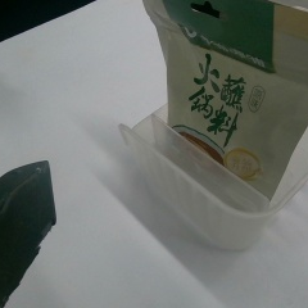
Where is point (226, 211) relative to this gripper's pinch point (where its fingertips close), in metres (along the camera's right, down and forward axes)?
(0.028, 0.026, 0.045)

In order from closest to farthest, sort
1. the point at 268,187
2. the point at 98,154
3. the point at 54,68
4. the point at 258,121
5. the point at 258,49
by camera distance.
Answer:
the point at 258,49, the point at 258,121, the point at 268,187, the point at 98,154, the point at 54,68

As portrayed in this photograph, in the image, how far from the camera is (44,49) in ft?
1.49

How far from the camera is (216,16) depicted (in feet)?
0.47

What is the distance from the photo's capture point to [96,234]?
0.26 metres

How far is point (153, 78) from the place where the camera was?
381 millimetres

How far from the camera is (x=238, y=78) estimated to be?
17.4 cm

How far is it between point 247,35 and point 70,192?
22.1 centimetres

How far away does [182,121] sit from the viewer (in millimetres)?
227

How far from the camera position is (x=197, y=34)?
0.560ft

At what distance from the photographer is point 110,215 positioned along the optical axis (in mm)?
266

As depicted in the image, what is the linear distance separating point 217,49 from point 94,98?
231 millimetres

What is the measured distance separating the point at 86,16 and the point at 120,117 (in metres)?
0.27

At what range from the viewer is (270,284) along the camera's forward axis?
0.21 metres

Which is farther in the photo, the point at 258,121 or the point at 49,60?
the point at 49,60

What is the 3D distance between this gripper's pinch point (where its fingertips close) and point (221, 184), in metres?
0.12

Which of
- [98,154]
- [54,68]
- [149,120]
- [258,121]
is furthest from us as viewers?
[54,68]

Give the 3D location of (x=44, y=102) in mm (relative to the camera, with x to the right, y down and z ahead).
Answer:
(-145, -69, 375)

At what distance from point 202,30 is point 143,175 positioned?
0.16m

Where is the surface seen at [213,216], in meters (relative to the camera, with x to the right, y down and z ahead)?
(0.040, 0.042, 0.186)

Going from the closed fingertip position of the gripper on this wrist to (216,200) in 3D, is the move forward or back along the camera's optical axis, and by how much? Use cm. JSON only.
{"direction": "forward", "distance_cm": 4.9}

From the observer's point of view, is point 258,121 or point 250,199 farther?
point 250,199

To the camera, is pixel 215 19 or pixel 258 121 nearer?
pixel 215 19

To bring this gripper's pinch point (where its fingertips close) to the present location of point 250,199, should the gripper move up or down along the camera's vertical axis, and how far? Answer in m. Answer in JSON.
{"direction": "down", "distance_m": 0.027}

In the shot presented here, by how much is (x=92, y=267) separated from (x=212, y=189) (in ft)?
0.40

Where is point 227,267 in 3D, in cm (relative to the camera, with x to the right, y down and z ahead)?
(6.0, 9.2, 22.4)

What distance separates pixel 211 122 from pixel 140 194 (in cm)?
10.9
